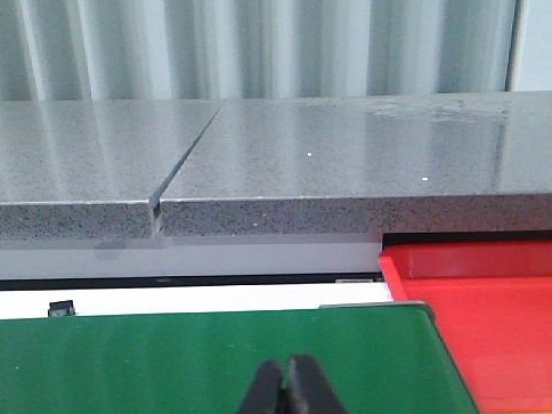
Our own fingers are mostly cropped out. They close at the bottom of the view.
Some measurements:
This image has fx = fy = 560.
Would the gripper have to move left or right to meet the red tray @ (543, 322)?
right
How far in front of the tool tip does the red tray sit along the tool axis, ignoring sideways offset? (Unit: millimeters) Just the number.
340
